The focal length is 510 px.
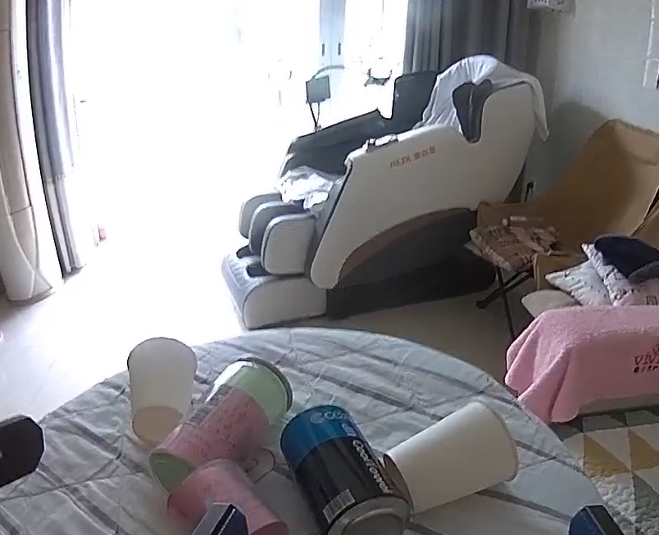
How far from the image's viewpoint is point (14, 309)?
234.3 cm

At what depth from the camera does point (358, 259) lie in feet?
6.27

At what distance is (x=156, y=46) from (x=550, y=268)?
100.80 inches

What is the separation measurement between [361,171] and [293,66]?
1.36 m

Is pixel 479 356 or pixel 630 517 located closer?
pixel 630 517

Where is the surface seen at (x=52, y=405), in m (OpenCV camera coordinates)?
(-1.033, 0.439, 1.613)

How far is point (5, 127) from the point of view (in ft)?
6.84

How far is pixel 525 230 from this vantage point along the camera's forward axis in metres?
1.89

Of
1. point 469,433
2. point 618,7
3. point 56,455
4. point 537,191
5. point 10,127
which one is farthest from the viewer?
point 537,191

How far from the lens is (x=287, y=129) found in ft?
9.45

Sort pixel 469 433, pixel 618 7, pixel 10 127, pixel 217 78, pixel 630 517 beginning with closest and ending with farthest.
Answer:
1. pixel 469 433
2. pixel 630 517
3. pixel 618 7
4. pixel 10 127
5. pixel 217 78

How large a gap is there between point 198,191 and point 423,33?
163.4 centimetres

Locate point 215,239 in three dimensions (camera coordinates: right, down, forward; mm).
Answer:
(-669, -180, 2930)

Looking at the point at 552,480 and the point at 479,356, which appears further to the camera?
the point at 479,356

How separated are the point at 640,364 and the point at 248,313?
1432 millimetres

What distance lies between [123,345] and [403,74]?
176.7 centimetres

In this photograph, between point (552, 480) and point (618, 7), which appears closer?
point (552, 480)

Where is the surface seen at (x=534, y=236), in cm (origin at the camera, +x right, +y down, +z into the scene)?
(77.2, -14.2, 183.5)

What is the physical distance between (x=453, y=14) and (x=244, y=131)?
132.8 centimetres

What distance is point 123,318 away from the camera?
84.98 inches

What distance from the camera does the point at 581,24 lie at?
2.03 metres

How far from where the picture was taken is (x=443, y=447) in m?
0.35

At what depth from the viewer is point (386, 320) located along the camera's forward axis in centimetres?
202.8
